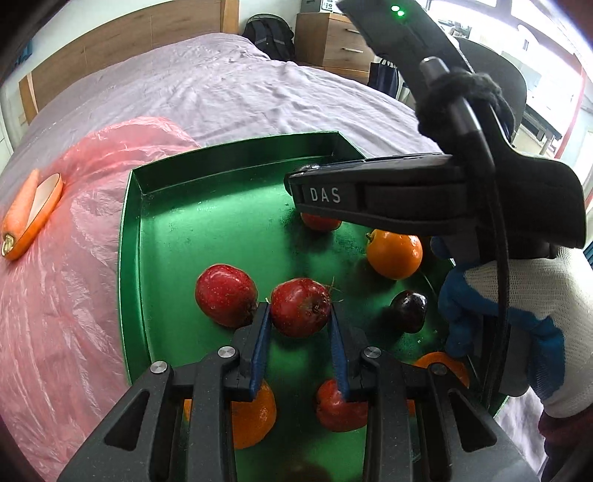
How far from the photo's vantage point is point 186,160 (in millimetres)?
183

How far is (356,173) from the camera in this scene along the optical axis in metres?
0.070

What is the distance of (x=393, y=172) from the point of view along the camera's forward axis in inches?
2.35

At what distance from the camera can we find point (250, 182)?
0.206 metres

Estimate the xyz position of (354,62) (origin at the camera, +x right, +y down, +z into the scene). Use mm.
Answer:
(396, -1310, 1152)

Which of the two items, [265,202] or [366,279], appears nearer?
[366,279]

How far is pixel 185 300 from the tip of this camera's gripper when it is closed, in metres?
0.074

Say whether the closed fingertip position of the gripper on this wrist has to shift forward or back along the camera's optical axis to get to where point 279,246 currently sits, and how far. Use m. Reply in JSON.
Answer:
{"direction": "forward", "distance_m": 0.037}

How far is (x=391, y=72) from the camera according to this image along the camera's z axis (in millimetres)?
1057

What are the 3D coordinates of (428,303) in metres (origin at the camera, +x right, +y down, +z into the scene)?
(0.101, 0.041, 0.152)

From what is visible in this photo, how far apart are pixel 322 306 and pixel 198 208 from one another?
0.139m

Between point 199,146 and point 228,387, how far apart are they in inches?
10.29

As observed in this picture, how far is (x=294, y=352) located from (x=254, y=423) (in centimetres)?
5.3

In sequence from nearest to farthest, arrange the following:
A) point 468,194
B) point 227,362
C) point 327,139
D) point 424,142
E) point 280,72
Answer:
1. point 468,194
2. point 227,362
3. point 327,139
4. point 424,142
5. point 280,72

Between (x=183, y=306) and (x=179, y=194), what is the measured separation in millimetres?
111

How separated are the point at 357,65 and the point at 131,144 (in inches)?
64.76

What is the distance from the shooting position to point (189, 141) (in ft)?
0.764

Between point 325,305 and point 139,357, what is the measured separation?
111 mm

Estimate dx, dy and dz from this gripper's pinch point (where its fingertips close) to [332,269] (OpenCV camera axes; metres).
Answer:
(0.025, -0.021, 0.031)

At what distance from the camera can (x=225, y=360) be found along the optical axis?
72 millimetres

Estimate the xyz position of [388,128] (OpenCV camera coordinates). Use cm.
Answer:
(14.5, -19.4, 30.5)

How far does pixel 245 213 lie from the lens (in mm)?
183

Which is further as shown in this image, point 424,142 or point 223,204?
point 424,142

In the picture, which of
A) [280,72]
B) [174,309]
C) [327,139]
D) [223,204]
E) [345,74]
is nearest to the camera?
[174,309]

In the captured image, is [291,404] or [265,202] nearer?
[291,404]

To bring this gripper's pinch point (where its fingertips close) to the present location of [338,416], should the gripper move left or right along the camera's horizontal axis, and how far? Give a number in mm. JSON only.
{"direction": "right", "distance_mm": 20}

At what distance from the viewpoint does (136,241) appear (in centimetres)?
15.0
